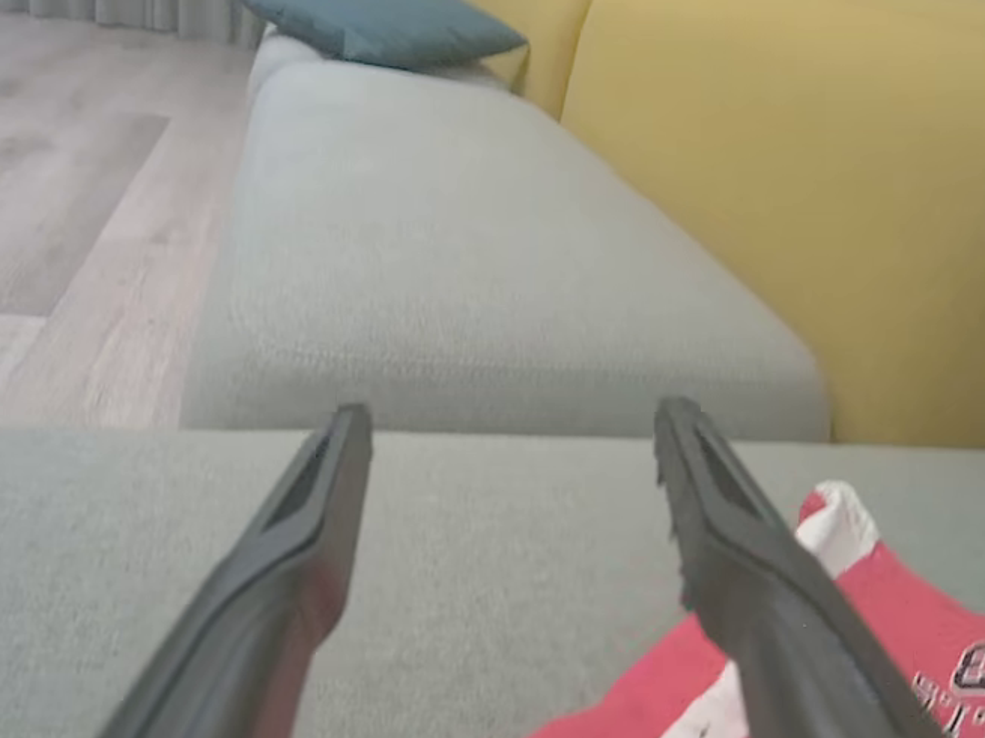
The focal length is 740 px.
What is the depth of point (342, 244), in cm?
64.4
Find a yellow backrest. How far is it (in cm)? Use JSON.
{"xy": [952, 160], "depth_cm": 62.8}
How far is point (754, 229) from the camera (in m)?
0.881
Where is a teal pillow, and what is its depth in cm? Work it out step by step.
Pixel: (378, 21)
Edges: (269, 23), (503, 23)
Span in pixels = 503 - 269 = 234 px
Real span ≈ 50.9 cm
Depth = focal length · real span / span in pixels = 740 · 50.9 / 234 = 161.0 cm
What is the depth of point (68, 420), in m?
0.904
